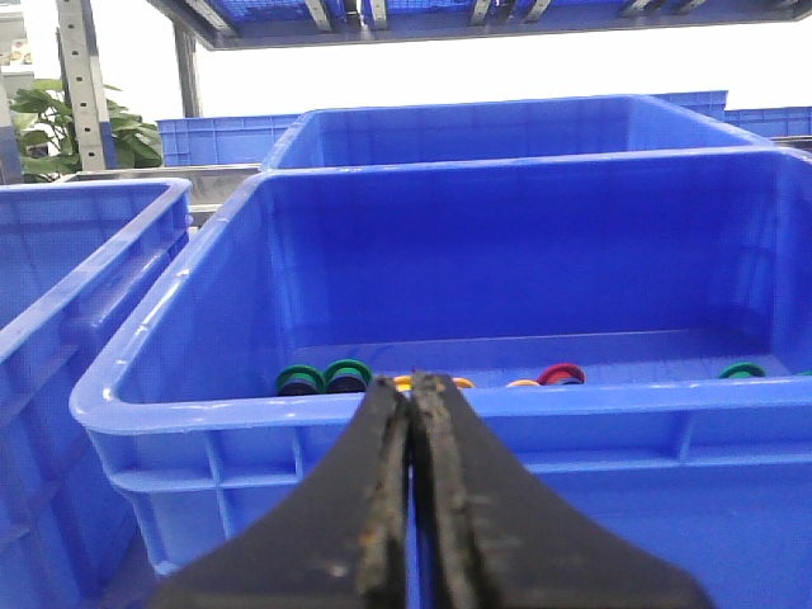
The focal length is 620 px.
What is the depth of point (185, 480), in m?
0.22
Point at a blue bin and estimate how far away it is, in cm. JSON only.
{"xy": [652, 269], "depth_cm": 52.3}
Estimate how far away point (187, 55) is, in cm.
175.6
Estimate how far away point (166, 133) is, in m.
1.40
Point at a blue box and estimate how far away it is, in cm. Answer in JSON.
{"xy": [622, 123], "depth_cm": 75.8}
